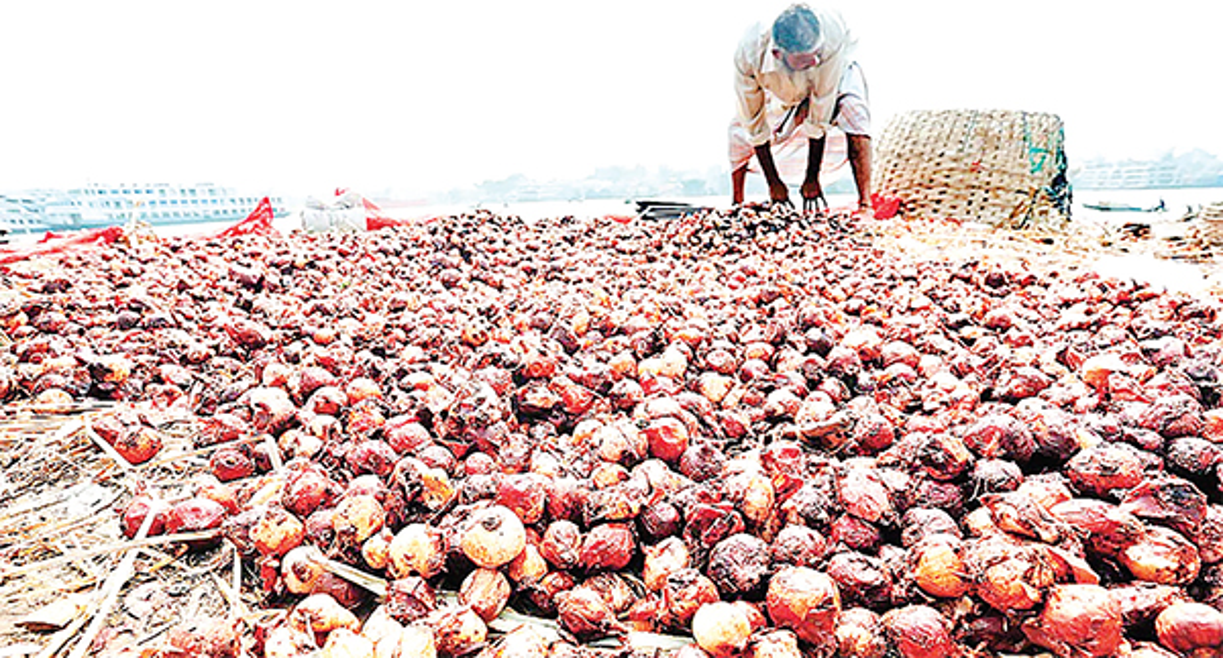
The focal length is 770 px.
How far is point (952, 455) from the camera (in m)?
1.370
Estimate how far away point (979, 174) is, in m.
4.086
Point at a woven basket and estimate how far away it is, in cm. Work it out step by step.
Position in the image: (977, 168)
Endpoints: (877, 153), (1065, 178)
Apparent span = √((1065 − 877)² + (178 − 153)²) = 190 px
Physical span ≈ 102.0 cm
Depth = focal length × physical span / apparent span = 770 × 102.0 / 190 = 413.4 cm
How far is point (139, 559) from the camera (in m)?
1.371
